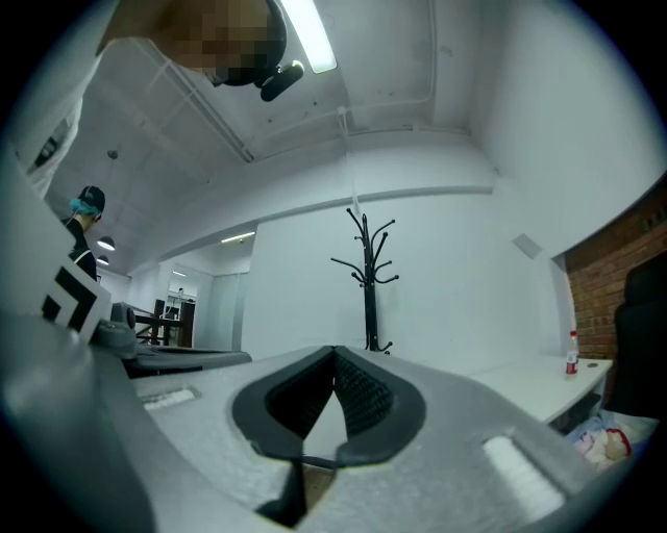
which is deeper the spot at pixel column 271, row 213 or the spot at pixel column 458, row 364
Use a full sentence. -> In terms of distance to the camera, between the spot at pixel column 271, row 213 and the spot at pixel column 458, row 364 the larger belongs to the spot at pixel column 271, row 213.
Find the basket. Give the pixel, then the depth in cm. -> No basket in view, so I can't say.
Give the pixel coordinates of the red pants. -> I can't spot any red pants.
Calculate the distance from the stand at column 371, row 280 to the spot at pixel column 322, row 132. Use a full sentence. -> The stand at column 371, row 280 and the spot at pixel column 322, row 132 are 223.5 cm apart.
